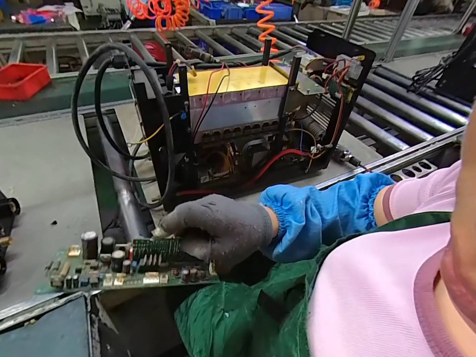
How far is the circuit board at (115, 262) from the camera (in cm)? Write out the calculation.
Edge pixels: (38, 290), (216, 281)
Actual size ≈ 20.2 cm
Size in pixels = √((216 - 38)² + (290 - 281)²) = 178 px
Focal length ≈ 240 px
Depth = focal length · actual size / size in pixels = 240 · 20.2 / 178 = 27.2 cm
